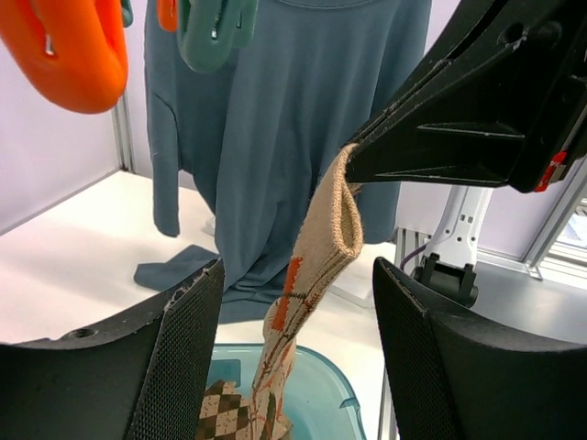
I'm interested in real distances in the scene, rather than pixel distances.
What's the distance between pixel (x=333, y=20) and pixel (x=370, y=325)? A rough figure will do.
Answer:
Approximately 45 centimeters.
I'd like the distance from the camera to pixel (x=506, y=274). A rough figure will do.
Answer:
Looks like 75 centimeters.
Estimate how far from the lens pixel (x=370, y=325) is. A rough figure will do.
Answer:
Looks like 59 centimeters.
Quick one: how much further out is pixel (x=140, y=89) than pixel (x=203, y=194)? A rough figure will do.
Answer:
About 30 centimeters further away.
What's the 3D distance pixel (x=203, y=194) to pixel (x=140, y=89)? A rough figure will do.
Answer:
About 47 centimeters.
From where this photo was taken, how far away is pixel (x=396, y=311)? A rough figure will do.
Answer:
11 centimeters from the camera.
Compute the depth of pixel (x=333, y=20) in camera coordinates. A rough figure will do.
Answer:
It's about 40 centimeters away.
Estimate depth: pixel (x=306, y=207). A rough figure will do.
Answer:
Somewhere near 54 centimeters.
